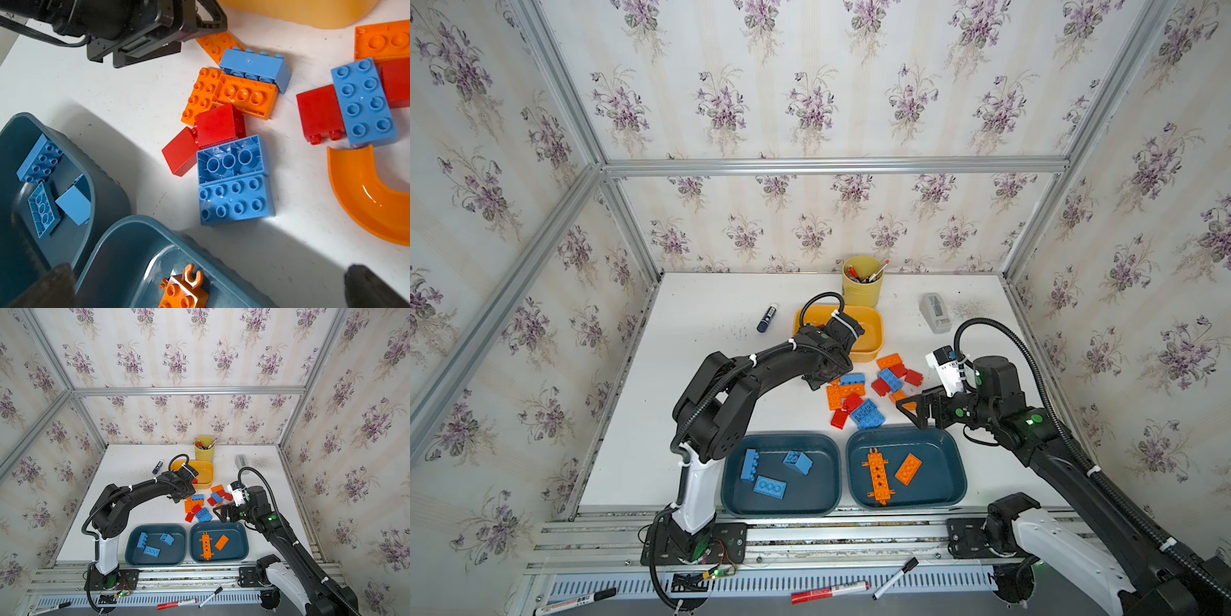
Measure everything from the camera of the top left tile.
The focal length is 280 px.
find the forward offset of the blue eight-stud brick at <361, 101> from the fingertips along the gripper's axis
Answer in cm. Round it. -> That'd be 14 centimeters.
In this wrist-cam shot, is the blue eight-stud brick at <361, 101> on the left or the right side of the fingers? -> That's right.
